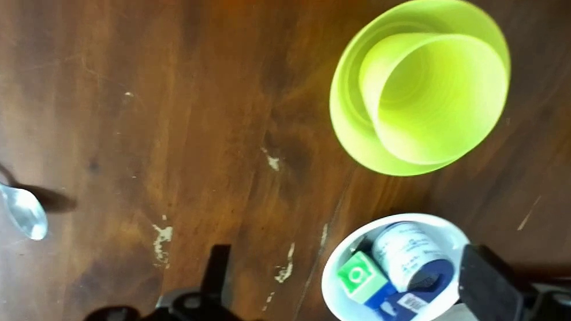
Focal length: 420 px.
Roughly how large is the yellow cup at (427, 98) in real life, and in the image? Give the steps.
Physical size ≈ 9.4 cm
Edge pixels: (362, 98), (505, 98)
Size in the image = 505 - 362 = 143 px
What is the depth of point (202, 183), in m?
0.363
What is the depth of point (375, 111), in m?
0.266
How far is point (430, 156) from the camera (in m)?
0.299
